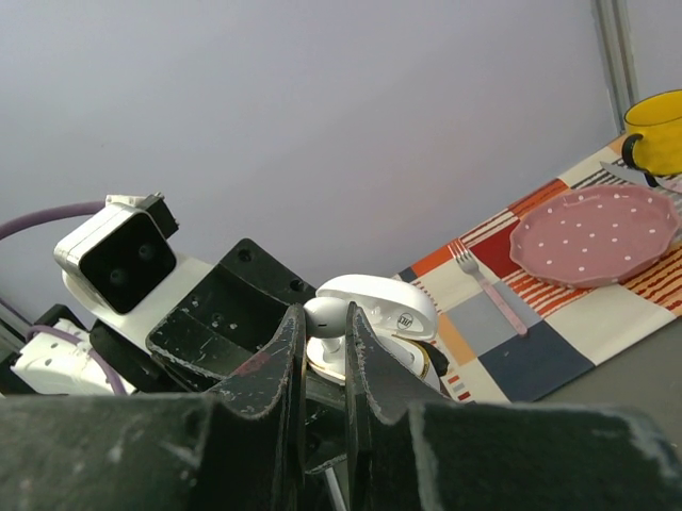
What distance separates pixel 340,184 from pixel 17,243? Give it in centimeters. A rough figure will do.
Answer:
Around 46 centimeters
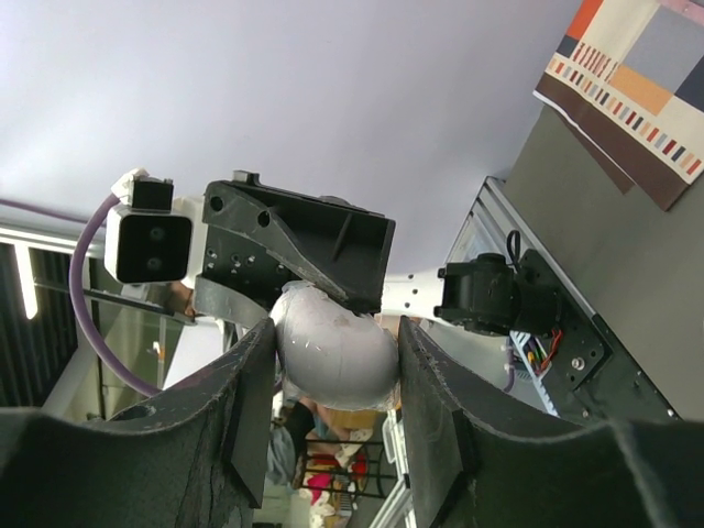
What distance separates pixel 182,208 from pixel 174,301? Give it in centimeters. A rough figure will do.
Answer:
Around 52 centimeters
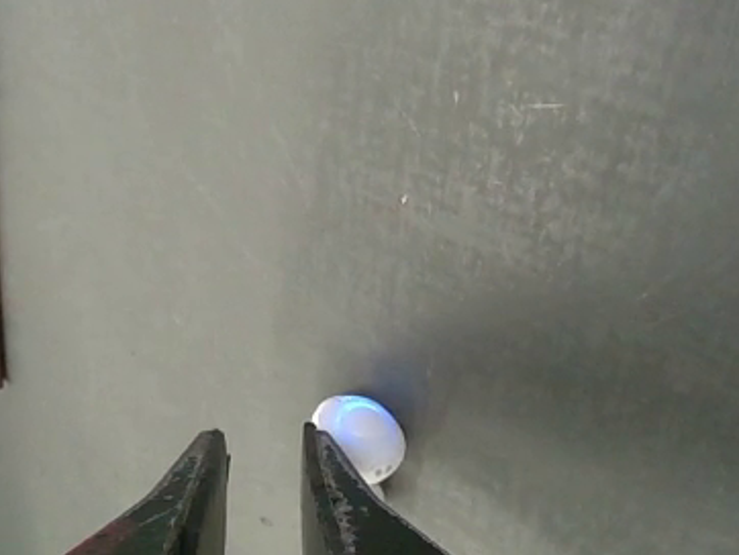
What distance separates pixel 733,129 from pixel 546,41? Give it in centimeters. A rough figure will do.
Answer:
Around 3 centimeters
